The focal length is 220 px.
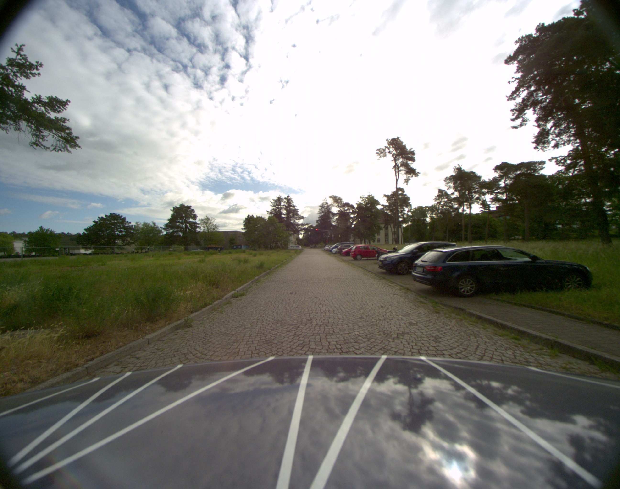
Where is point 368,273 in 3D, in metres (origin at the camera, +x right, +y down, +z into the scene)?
(3.32, 1.58, 12.72)

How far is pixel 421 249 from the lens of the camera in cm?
1085

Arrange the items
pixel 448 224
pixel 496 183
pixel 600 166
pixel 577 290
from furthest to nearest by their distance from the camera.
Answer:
pixel 448 224 → pixel 496 183 → pixel 600 166 → pixel 577 290

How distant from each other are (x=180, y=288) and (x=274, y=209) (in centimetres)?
7397

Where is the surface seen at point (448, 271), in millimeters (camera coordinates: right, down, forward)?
(3920, 702, 6210)

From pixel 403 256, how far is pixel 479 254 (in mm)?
4487

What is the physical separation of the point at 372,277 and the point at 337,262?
8085 millimetres

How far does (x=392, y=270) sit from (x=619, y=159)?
2193cm

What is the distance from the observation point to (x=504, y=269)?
609 centimetres

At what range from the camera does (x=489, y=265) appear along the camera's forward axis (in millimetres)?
6295

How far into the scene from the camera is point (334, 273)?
12.8m

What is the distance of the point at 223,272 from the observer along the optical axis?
9721mm

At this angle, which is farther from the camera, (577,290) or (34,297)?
(577,290)

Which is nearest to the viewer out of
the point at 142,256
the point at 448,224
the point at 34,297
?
the point at 34,297

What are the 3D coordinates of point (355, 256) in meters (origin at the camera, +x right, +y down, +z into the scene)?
(4.27, 0.89, 21.07)

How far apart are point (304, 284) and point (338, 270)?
5.04 m

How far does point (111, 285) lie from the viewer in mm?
7836

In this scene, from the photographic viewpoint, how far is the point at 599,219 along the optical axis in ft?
58.5

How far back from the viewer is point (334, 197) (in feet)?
262

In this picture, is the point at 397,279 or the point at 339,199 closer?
the point at 397,279

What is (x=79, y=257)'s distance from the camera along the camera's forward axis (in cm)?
2502

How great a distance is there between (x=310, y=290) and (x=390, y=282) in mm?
3842

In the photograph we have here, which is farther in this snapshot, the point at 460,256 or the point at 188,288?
the point at 188,288
